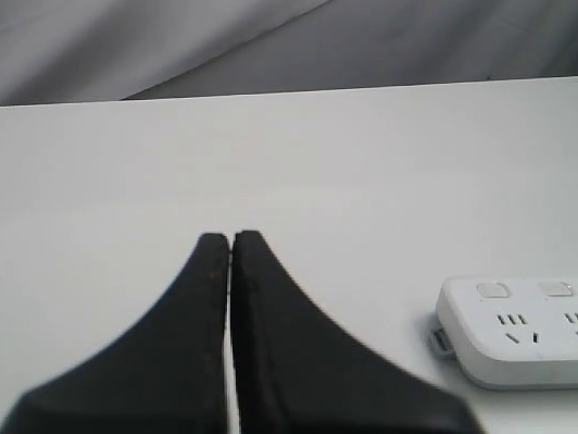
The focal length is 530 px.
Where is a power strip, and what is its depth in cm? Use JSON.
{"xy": [513, 330], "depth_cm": 30.7}
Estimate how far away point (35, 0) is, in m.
0.81
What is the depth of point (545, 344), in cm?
30.1
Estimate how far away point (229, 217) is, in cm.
46.7
